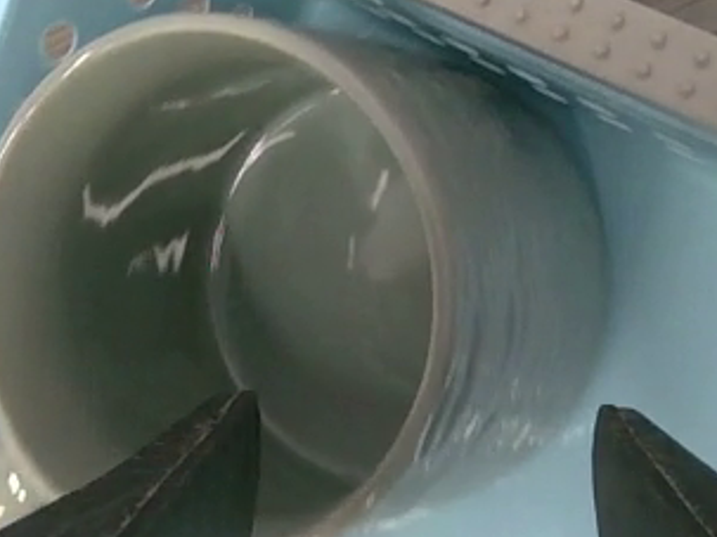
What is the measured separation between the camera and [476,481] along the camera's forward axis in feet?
0.70

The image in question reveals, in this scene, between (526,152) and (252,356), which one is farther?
(252,356)

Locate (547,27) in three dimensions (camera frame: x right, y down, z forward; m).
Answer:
(0.026, -0.033, 0.139)

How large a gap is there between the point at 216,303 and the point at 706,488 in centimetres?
15.6

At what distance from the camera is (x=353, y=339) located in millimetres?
238

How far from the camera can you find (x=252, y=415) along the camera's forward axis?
0.15 metres

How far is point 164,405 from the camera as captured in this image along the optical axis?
21.4cm

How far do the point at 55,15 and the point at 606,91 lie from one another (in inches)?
3.96

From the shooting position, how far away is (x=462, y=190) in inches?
6.09

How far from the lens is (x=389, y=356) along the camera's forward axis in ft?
0.77

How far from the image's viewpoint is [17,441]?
179mm

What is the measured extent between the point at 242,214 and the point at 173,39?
83 mm

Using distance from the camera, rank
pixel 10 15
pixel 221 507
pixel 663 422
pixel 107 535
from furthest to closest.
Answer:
pixel 663 422 > pixel 10 15 > pixel 221 507 > pixel 107 535

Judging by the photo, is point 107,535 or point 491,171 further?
point 491,171

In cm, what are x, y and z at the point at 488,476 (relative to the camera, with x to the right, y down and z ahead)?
(2.8, 4.4, 21.2)

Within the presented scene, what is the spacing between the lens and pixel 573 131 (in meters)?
0.22

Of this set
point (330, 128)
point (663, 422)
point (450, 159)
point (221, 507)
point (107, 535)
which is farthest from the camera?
point (330, 128)

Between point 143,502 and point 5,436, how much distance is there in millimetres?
86

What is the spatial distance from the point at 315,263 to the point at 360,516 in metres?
0.10

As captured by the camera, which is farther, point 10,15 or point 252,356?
point 252,356

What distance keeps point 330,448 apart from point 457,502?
0.106ft

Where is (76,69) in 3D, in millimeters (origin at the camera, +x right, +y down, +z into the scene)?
(-45, -32, 171)

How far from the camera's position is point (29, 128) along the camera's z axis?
177 millimetres
